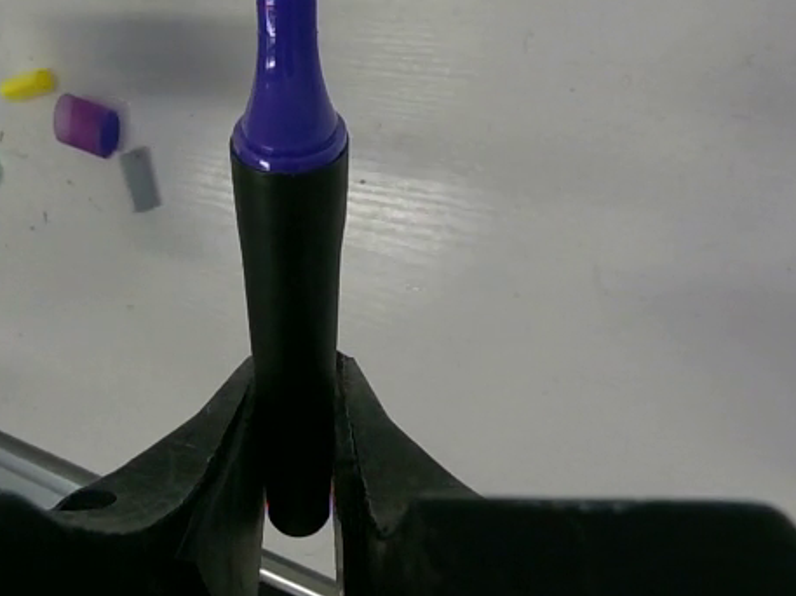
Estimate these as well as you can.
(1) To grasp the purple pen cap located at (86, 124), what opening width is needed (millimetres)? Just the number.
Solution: 24
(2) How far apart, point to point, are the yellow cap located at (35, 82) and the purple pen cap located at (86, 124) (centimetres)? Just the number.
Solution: 4.5
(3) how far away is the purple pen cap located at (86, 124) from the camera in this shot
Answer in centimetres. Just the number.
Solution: 34.2
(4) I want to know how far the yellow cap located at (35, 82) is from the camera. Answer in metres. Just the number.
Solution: 0.359
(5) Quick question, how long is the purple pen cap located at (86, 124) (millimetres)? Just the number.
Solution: 35
